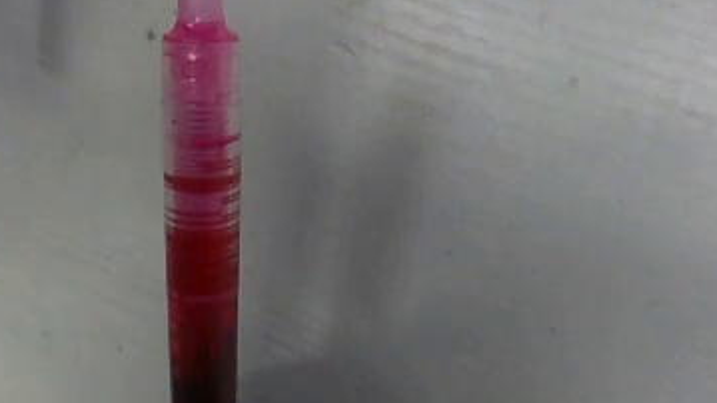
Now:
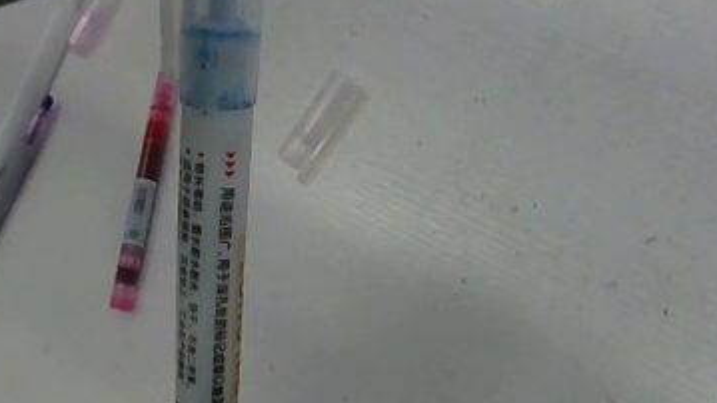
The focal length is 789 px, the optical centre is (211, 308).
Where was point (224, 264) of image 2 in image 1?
moved
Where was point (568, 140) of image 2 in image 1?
out of view
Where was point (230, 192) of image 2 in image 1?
moved
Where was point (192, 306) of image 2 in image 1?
moved
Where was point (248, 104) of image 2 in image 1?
moved
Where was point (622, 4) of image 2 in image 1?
out of view
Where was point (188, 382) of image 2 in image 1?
moved
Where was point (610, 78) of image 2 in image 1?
out of view
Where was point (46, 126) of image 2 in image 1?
out of view
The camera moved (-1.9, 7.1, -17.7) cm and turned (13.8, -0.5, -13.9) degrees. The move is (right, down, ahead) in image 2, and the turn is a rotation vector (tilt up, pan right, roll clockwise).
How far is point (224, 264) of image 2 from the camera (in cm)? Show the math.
Same point in image 1: it moved, so can't triangulate
Estimated depth ≈ 12.4 cm
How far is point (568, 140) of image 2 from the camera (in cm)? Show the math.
Same point in image 1: out of view, so can't triangulate
Estimated depth ≈ 27.2 cm
